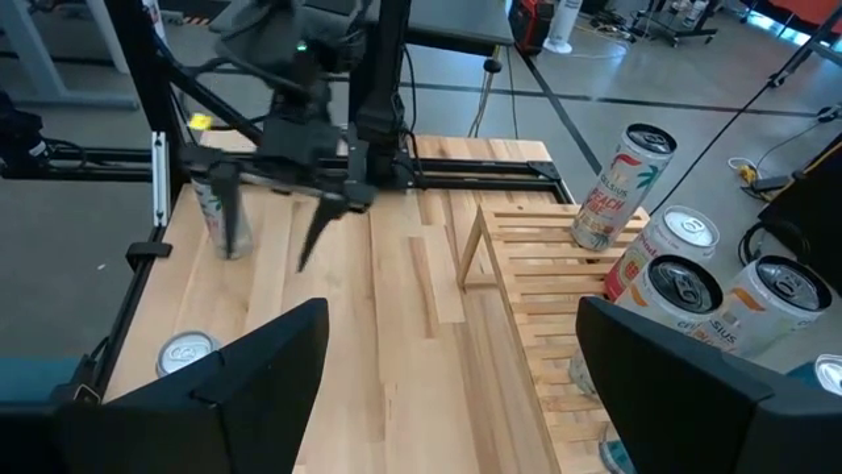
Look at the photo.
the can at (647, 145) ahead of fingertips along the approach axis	0.36 meters
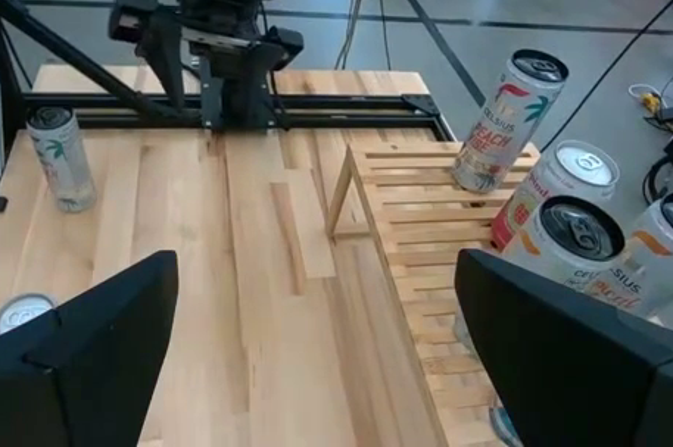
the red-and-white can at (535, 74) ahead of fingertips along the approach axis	0.36 meters
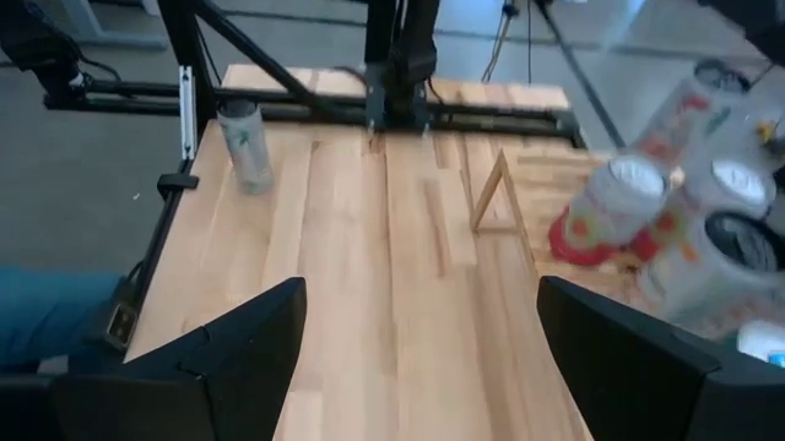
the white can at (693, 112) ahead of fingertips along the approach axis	0.31 meters
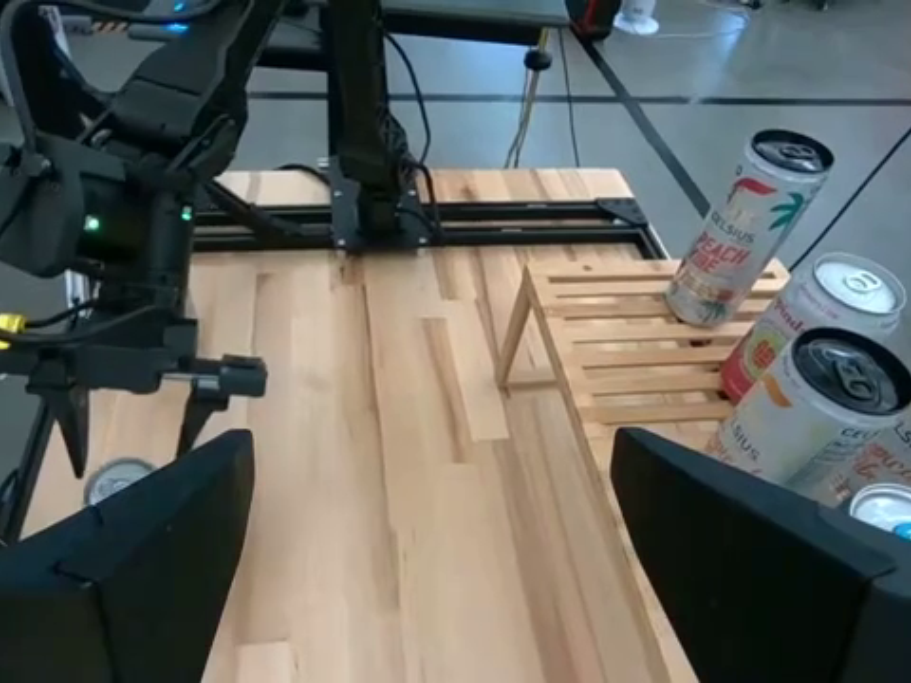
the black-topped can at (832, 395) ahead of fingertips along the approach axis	0.16 meters
